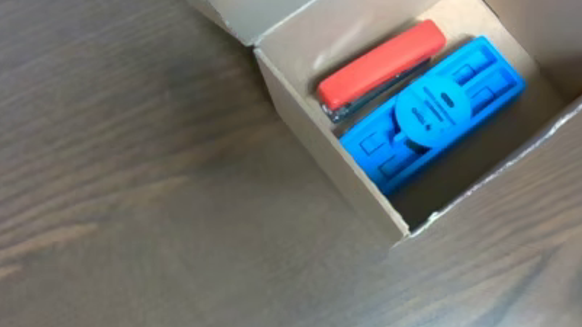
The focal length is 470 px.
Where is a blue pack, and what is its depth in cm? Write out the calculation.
Position in the image: (468, 86)
Opposite edges: (411, 85), (455, 141)
Apparent size = √((455 - 411)² + (141 - 85)²) = 71 px
True size ≈ 5.1 cm
Distance = focal length · true size / apparent size = 470 · 5.1 / 71 = 33.8 cm
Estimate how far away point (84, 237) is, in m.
0.341
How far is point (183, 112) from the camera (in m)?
0.357
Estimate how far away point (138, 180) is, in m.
0.349
